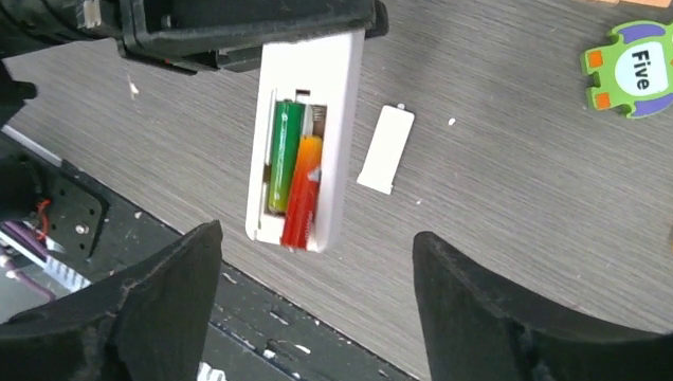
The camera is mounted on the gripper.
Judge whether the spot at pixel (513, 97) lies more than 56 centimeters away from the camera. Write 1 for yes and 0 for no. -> 0
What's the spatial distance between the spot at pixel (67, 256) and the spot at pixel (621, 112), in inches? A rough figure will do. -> I get 20 inches.
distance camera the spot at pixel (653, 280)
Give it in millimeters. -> Its depth is about 297 millimeters.
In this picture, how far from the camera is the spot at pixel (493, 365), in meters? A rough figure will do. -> Estimated at 0.08 meters.
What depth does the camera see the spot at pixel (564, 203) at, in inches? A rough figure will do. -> Close to 12 inches.
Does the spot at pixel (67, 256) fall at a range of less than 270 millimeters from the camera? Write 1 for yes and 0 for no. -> 0
